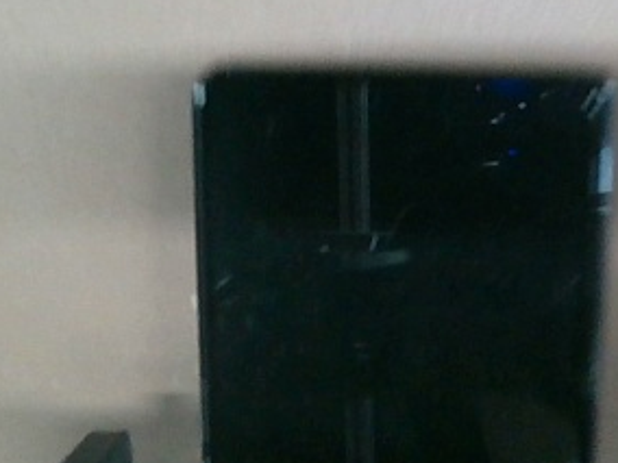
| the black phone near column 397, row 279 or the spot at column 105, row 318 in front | the black phone near column 397, row 279 |
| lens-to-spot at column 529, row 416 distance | 14 centimeters |
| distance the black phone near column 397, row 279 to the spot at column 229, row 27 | 6 centimeters |
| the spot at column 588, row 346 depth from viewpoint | 14 centimeters |
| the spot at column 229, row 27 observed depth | 15 centimeters |
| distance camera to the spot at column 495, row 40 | 14 centimeters |
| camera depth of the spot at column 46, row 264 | 18 centimeters |
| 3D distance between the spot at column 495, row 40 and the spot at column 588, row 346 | 5 centimeters |
